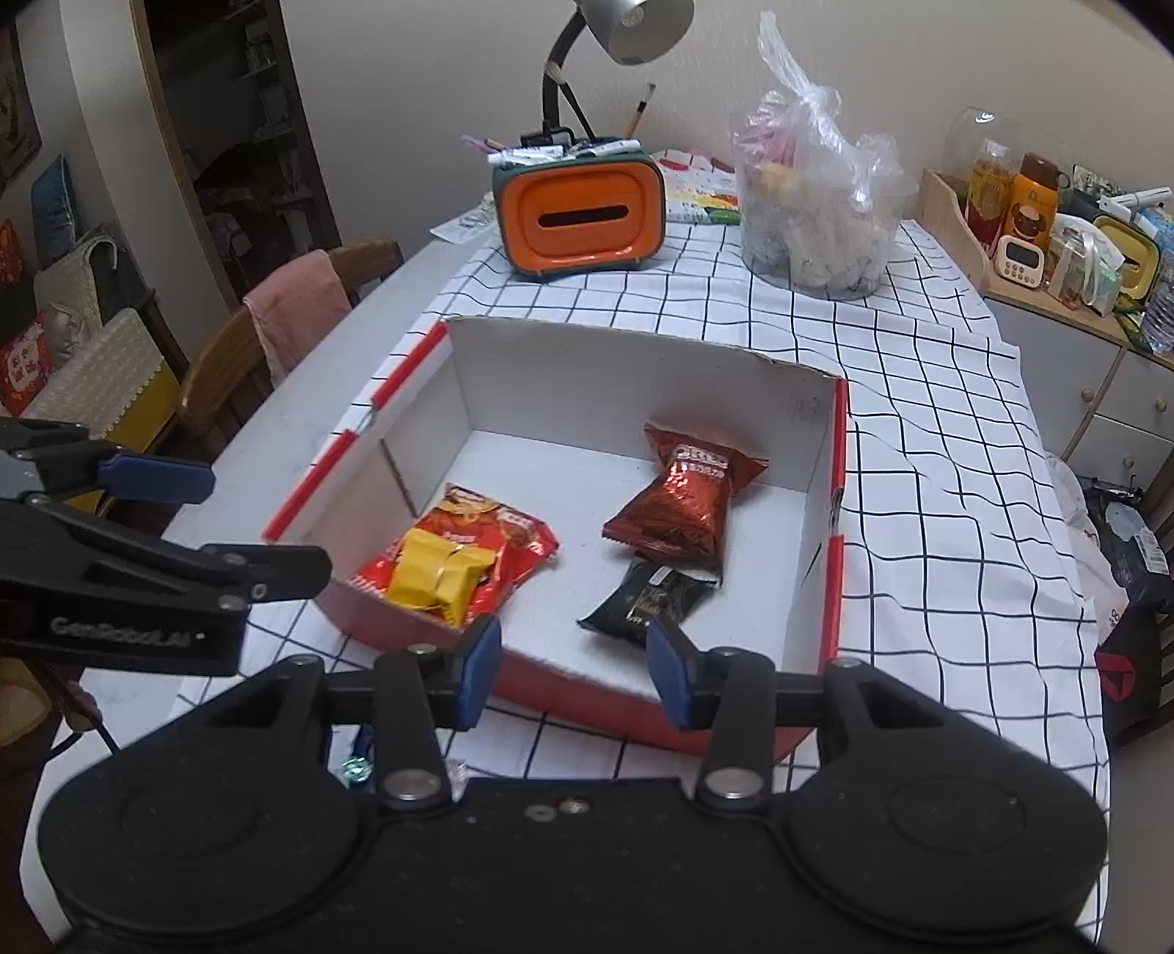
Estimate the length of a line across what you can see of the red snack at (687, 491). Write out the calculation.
True size ≈ 7.8 cm
Endpoints: (660, 556), (708, 441)
Apparent size = √((708 - 660)² + (556 - 441)²) = 125 px
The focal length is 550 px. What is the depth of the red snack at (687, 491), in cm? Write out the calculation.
Distance from the camera = focal length · true size / apparent size = 550 · 7.8 / 125 = 34.3 cm
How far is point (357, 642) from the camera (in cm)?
33.0
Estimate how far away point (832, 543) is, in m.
0.228
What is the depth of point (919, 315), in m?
0.525
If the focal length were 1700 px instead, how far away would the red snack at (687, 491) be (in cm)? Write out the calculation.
Distance from the camera = focal length · true size / apparent size = 1700 · 7.8 / 125 = 106.1 cm
